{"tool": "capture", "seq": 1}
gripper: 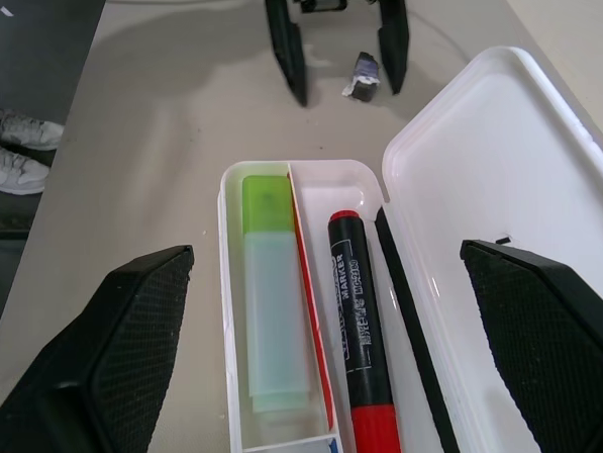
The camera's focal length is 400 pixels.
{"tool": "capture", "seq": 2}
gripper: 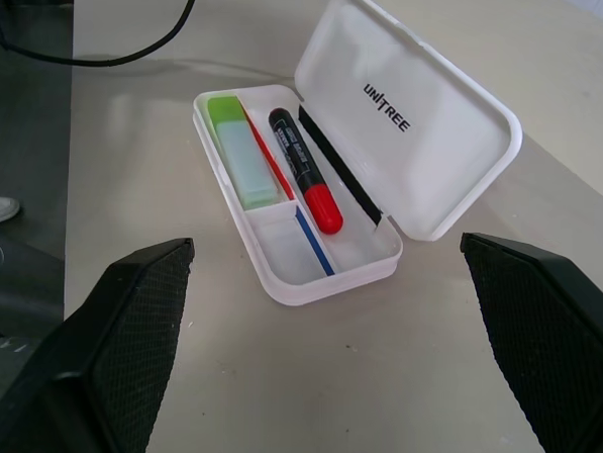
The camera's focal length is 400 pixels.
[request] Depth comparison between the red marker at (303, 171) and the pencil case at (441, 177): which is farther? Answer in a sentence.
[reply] It's the red marker.
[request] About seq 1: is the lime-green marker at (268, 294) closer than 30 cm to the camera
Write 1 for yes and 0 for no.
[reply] 1
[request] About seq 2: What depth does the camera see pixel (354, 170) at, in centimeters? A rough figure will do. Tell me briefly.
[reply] Depth: 30 cm.
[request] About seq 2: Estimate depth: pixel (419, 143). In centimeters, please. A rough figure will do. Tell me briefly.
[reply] Roughly 25 cm.
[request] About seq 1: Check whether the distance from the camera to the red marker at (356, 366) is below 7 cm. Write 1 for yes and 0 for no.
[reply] 0
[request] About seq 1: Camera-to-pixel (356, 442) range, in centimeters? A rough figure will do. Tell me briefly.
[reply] Roughly 16 cm.
